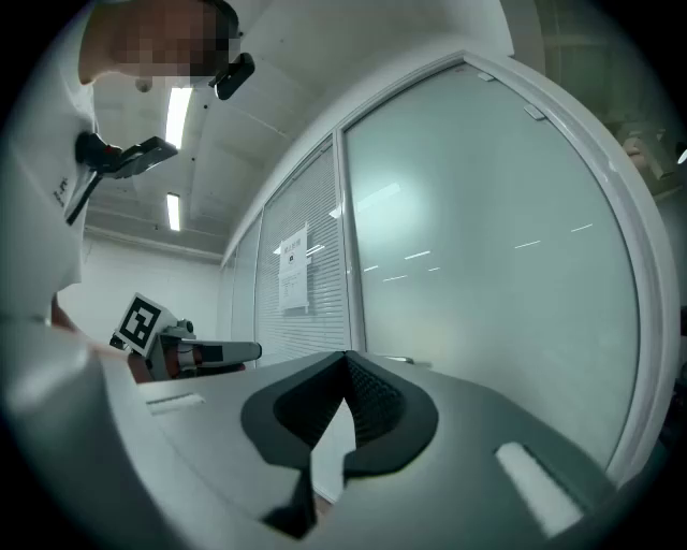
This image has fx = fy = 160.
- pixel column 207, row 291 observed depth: 3418 mm
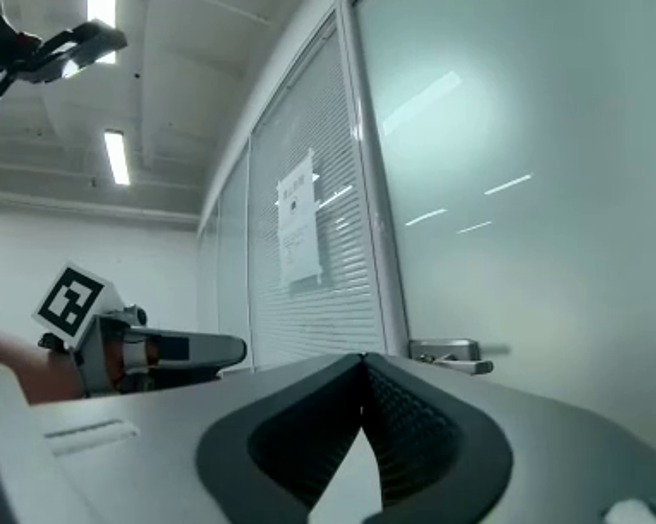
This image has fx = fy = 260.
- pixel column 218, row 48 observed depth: 1922 mm
